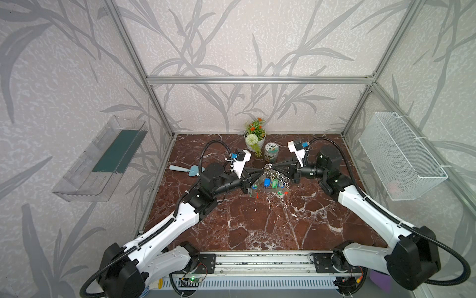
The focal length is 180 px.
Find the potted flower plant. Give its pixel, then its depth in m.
(254, 133), 1.026 m
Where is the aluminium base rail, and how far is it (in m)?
(237, 264), 0.760 m
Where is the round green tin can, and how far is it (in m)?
(271, 149), 1.040 m
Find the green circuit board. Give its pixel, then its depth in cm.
(183, 282), 73.1 cm
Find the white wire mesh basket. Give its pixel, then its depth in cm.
(403, 176), 78.4 cm
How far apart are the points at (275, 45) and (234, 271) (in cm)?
101.0
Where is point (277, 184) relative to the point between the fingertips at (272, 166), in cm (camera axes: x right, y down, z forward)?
1.9, 6.8, 1.0
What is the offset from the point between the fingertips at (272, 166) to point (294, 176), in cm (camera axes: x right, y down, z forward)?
6.7, 2.8, -5.5
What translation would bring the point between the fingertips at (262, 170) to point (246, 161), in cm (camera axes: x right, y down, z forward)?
-5.8, -4.0, -7.4
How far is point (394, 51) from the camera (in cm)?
84.6
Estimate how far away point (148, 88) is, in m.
0.982
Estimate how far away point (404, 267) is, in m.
0.408
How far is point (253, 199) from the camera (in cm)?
94.3
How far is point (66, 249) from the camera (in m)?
0.570
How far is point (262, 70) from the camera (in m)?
0.958
